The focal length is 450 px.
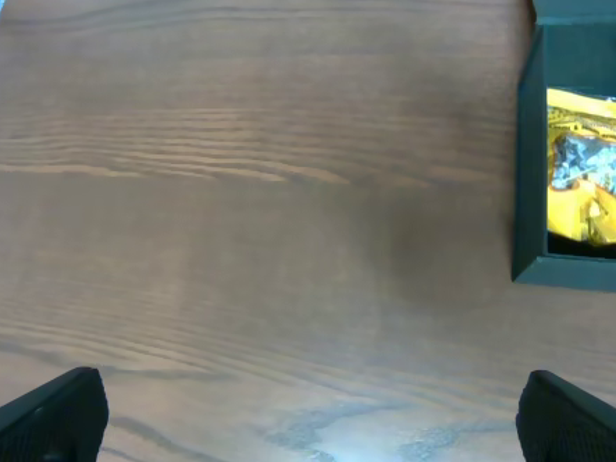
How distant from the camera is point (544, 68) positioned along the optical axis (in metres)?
0.321

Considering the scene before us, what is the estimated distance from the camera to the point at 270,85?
0.468 metres

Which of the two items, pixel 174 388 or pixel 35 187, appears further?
pixel 35 187

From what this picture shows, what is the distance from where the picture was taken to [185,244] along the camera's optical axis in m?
0.433

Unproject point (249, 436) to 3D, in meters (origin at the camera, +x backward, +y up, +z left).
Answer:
(-0.364, -0.166, 0.048)

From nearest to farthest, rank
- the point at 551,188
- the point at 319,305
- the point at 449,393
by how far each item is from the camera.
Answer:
1. the point at 551,188
2. the point at 449,393
3. the point at 319,305

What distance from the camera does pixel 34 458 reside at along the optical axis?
2.86 inches

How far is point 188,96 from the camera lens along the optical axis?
1.605 feet

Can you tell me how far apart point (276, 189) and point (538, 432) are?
1.177 feet

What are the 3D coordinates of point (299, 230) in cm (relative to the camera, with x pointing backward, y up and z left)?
(-41.0, 0.1, 0.8)

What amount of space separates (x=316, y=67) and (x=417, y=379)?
1.027 feet

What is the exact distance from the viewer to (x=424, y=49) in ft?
1.438

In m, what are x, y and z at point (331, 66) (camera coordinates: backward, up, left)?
(-0.458, 0.167, -0.024)

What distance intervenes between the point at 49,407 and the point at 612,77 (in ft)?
1.420

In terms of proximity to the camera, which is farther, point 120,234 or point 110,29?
point 110,29

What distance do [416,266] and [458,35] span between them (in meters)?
0.233

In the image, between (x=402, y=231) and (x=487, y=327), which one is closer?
(x=487, y=327)

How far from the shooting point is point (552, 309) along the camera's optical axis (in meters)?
0.341

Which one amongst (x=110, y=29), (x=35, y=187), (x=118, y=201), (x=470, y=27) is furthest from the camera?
(x=110, y=29)

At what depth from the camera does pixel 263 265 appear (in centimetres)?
40.7

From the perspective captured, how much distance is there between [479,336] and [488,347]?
11 millimetres

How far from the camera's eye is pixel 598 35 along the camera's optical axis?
32.8 centimetres

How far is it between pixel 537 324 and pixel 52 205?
0.484 meters
